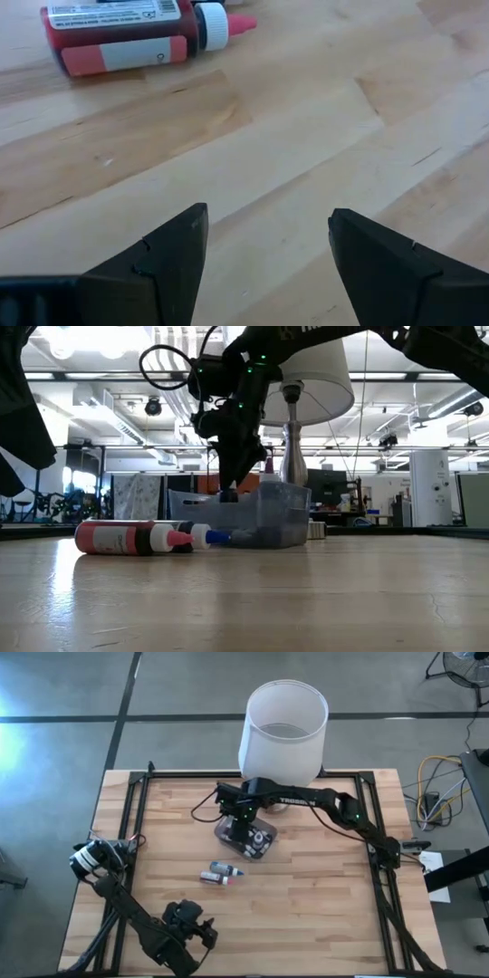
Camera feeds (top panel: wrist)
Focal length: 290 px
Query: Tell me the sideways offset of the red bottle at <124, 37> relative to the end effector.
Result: 7.2 centimeters to the left or so.
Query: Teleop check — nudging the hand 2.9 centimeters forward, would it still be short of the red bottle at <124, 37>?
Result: yep
